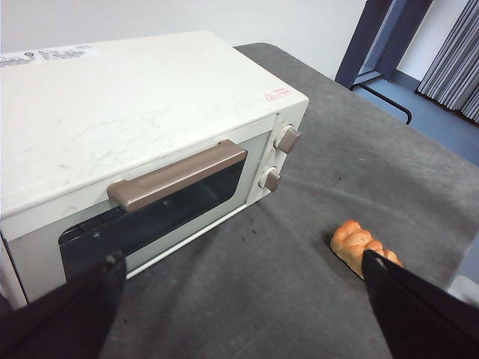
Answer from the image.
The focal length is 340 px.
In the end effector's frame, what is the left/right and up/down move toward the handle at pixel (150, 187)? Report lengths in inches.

left: 3.1, then down: 1.3

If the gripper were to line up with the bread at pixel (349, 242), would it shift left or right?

right

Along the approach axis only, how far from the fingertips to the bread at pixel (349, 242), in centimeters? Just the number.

33.6

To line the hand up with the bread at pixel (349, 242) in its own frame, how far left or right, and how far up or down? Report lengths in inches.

right: 6.1, then down: 7.6

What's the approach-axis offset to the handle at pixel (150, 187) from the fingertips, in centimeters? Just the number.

15.6

